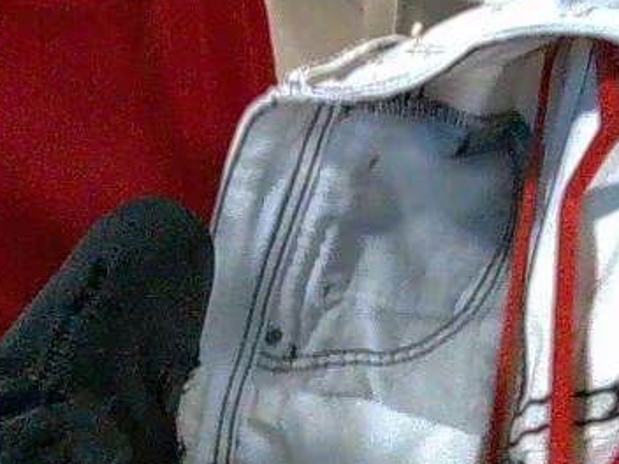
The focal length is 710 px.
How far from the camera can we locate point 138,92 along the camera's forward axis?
0.33 meters

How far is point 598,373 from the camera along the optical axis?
4.68 inches

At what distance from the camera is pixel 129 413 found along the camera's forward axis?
0.07m

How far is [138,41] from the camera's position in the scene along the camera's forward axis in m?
0.32

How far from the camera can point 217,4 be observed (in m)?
0.37

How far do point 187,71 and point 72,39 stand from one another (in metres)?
0.07

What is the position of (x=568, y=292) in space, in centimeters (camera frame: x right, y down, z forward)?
(4.9, 1.1, 13.0)

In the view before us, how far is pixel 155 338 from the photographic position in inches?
3.25

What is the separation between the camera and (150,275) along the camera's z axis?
0.278ft

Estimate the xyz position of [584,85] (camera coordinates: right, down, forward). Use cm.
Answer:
(6.0, -3.2, 14.7)

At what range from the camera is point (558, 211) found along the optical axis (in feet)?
0.46

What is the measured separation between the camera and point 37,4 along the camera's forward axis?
0.27 meters

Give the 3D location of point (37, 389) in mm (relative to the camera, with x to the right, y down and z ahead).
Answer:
(-23, 13, 66)
